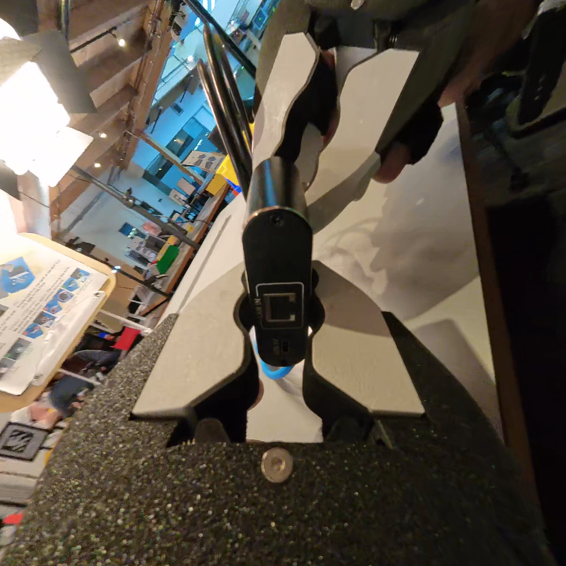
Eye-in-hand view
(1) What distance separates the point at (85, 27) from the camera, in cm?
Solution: about 373.4 cm
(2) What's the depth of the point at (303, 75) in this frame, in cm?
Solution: about 12.7 cm
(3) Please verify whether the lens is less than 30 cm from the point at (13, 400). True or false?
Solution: false
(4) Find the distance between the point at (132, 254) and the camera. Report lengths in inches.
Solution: about 146.9 in
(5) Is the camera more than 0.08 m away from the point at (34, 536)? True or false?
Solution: false
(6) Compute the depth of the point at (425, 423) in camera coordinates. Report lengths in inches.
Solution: about 2.4 in
